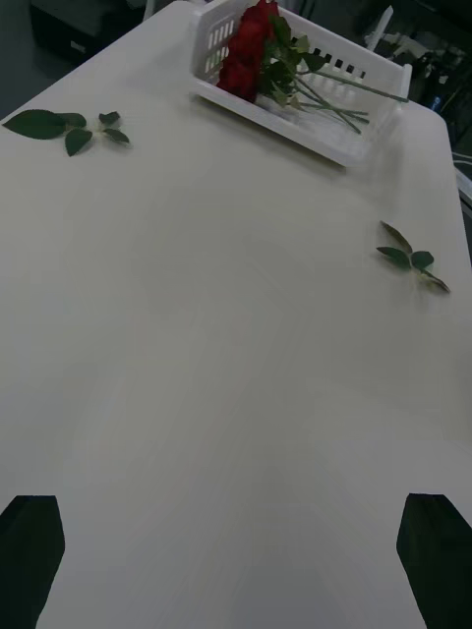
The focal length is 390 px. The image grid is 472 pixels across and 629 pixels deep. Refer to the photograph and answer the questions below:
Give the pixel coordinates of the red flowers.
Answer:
(247, 44)

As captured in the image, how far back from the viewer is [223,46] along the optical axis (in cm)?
72.5

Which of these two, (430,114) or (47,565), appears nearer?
(47,565)

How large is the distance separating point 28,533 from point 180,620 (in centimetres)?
24.6

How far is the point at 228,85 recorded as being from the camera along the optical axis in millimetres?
662

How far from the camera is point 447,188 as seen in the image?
752mm

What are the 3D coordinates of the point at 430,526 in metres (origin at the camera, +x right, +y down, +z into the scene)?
(0.046, 0.050, 0.090)

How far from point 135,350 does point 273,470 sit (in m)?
0.17

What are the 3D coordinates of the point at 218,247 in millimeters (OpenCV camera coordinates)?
(-19, -86, 489)

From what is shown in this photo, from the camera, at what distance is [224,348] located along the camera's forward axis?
1.341 ft

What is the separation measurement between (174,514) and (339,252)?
15.77 inches

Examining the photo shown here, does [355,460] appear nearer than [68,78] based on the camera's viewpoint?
Yes

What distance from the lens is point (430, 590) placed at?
0.291 ft

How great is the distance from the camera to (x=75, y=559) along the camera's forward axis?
0.28 m

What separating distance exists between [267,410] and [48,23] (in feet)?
7.96

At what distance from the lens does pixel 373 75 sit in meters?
0.76

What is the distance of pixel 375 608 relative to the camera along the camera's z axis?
31.0 cm

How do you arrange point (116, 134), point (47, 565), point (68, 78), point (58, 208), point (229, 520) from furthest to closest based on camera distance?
point (68, 78), point (116, 134), point (58, 208), point (229, 520), point (47, 565)
